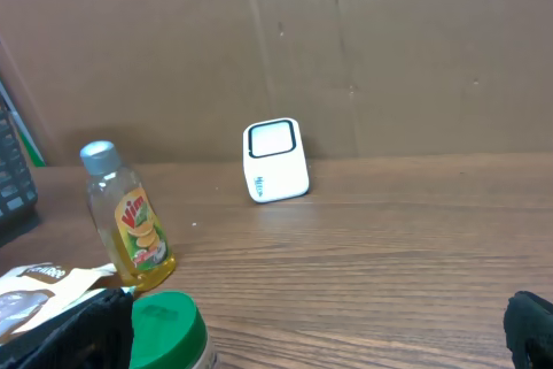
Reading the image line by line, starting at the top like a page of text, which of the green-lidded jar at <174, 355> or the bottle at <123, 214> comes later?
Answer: The green-lidded jar.
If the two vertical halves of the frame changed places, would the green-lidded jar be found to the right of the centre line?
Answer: Yes.
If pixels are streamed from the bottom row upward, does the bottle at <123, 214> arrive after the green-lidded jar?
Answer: Yes.
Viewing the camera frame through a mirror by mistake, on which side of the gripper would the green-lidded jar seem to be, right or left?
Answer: Right.
